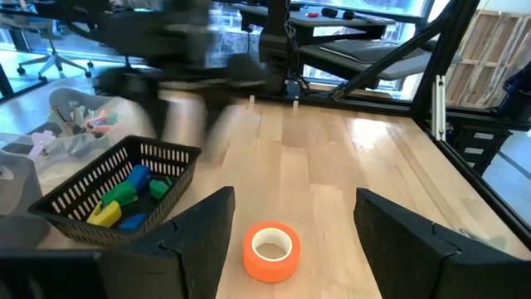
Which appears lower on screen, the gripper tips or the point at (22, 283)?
the point at (22, 283)
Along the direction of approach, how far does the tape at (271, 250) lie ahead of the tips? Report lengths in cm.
about 15.5 centimeters
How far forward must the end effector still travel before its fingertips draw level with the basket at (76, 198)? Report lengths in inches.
about 6.5 inches
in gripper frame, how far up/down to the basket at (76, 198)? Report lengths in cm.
down 9.5 centimeters
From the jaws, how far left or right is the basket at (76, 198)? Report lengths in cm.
left 22.6 centimeters
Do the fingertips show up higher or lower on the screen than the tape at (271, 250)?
higher
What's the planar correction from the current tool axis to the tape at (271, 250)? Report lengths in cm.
left 0.7 centimeters, down 15.6 centimeters
